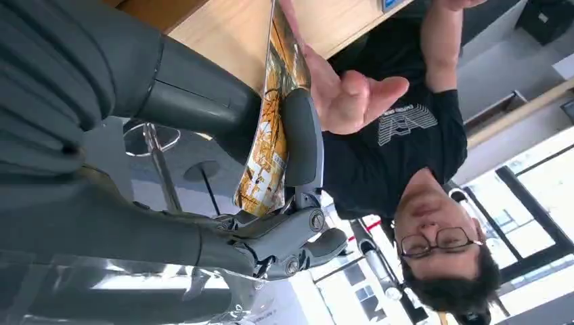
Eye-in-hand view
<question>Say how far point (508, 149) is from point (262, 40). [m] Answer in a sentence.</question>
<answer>The distance is about 2.50 m.</answer>
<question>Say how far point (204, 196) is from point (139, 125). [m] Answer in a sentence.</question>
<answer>The distance is about 1.34 m.</answer>
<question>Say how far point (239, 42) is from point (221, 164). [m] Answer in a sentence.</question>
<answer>The distance is about 2.04 m.</answer>
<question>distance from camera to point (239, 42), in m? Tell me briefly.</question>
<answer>About 0.45 m from the camera.</answer>
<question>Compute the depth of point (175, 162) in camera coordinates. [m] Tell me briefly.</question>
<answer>Approximately 2.10 m.</answer>
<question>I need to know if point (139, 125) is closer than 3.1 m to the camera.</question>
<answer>Yes</answer>
